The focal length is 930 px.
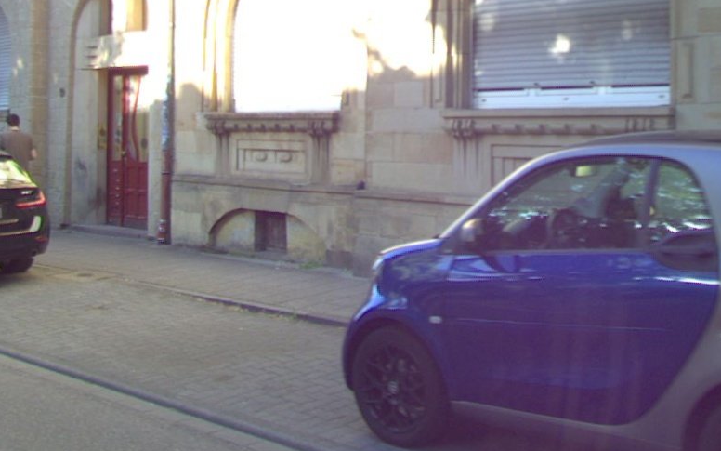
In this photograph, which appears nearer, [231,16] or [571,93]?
[571,93]

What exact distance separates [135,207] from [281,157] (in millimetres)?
3685

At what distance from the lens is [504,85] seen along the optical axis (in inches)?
334

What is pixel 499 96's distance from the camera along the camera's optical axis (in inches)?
336

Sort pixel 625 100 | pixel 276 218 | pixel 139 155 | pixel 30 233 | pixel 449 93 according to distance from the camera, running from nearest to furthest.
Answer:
pixel 625 100 < pixel 449 93 < pixel 30 233 < pixel 276 218 < pixel 139 155

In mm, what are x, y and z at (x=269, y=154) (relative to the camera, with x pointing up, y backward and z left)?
(813, -10949, 1055)

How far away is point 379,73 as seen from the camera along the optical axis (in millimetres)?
9205

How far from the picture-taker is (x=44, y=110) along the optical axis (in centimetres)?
1437

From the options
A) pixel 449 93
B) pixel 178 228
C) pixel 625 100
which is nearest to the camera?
pixel 625 100

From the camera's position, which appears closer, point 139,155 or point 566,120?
point 566,120

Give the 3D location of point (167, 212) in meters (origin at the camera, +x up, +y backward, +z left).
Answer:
(0.19, -12.23, 2.50)

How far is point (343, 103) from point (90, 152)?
18.1ft

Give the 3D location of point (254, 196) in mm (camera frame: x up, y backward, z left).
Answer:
(344, -10974, 1243)

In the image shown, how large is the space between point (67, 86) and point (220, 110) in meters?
3.63

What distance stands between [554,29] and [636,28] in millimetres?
790

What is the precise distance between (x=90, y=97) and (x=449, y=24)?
23.7ft

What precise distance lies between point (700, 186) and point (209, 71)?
8.80 m

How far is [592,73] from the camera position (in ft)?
25.8

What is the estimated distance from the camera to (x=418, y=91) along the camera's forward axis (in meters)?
8.85

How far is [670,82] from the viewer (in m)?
7.37

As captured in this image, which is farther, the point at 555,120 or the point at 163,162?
the point at 163,162

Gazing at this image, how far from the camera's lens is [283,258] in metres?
10.7

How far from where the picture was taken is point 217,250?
11.5 metres
